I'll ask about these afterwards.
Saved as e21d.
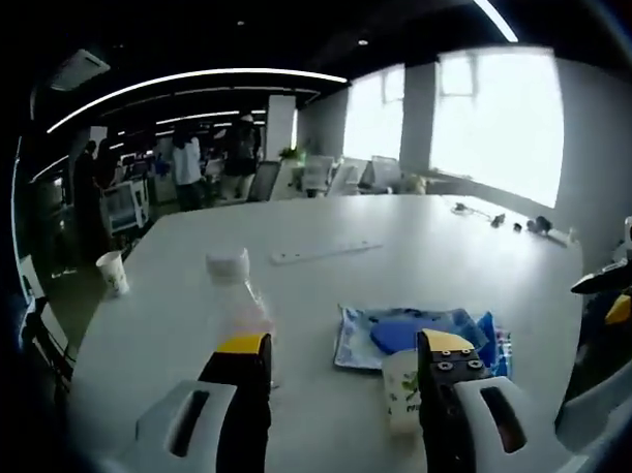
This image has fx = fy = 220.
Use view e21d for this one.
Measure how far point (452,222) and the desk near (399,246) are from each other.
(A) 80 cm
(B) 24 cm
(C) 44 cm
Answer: (C) 44 cm
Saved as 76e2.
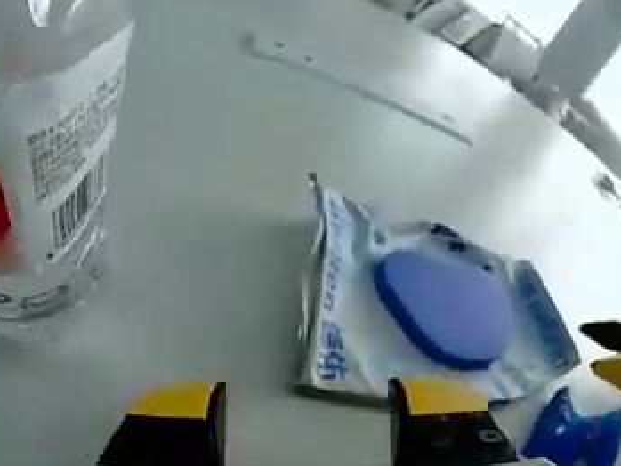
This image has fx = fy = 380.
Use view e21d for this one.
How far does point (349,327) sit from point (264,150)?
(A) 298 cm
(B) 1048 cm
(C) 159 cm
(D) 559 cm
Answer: (D) 559 cm
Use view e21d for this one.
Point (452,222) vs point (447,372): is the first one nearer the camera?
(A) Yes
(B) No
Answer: (B) No
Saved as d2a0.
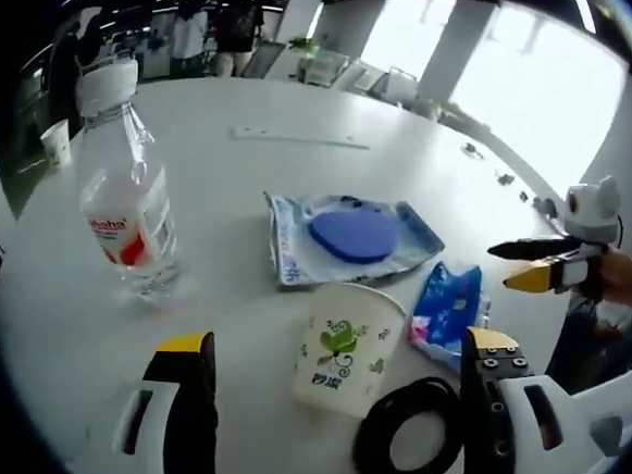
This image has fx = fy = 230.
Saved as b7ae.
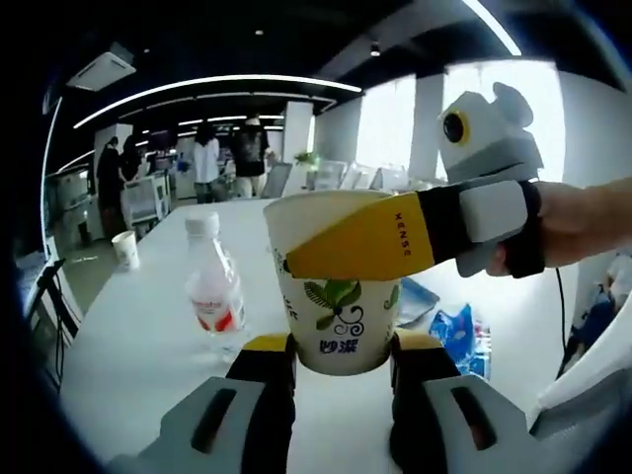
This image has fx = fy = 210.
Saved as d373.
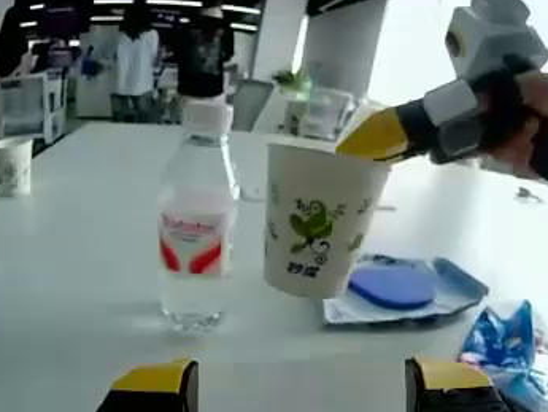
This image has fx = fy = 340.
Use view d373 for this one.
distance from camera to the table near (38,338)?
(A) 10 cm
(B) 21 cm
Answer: (B) 21 cm
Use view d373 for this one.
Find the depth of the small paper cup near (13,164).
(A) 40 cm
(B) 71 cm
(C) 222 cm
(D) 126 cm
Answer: (A) 40 cm
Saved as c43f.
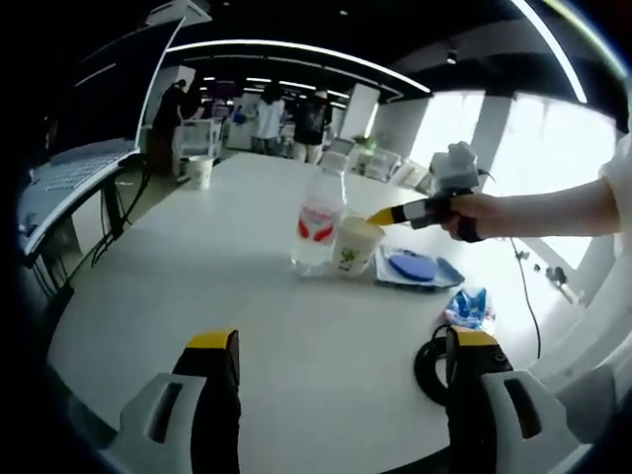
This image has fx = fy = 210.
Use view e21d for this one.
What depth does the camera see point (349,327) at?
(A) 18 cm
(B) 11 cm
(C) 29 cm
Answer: (C) 29 cm
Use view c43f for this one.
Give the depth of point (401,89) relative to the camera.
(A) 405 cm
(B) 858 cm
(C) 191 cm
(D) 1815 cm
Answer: (A) 405 cm
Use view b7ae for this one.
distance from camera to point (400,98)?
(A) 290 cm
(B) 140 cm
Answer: (A) 290 cm
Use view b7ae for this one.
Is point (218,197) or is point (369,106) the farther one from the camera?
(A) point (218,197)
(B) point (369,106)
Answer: (B) point (369,106)
